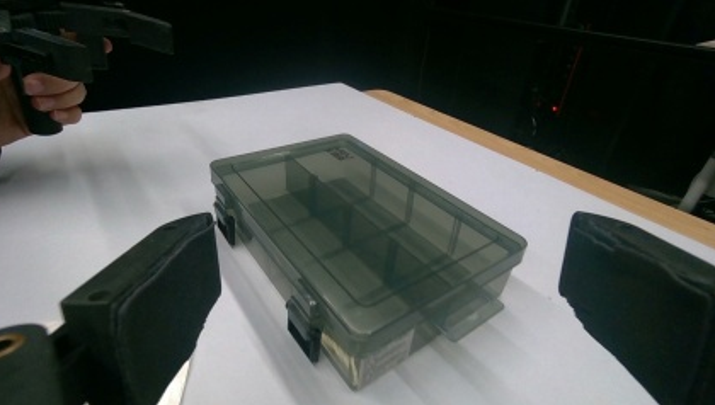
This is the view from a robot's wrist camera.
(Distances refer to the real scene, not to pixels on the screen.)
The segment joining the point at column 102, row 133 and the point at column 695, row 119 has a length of one hundred eighty-four centimetres.
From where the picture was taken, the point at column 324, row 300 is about eighteen centimetres away.
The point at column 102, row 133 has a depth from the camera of forty-two centimetres.
